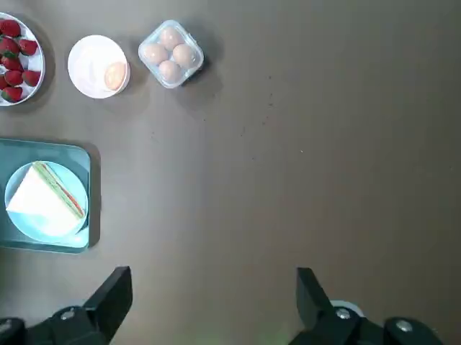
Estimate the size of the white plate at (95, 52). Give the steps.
Physical span ≈ 12.2 cm
Opposite edges: (85, 37), (110, 96)
Span in pixels = sqrt((110 - 85)^2 + (96 - 37)^2) = 64 px
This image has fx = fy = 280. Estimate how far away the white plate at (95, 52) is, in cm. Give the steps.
Depth = focal length * physical span / span in pixels = 280 * 12.2 / 64 = 53.4 cm
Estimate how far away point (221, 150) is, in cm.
60.4
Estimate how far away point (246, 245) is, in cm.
63.5
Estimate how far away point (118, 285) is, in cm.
12.2
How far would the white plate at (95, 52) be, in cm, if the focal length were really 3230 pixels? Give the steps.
Depth = focal length * physical span / span in pixels = 3230 * 12.2 / 64 = 615.7 cm
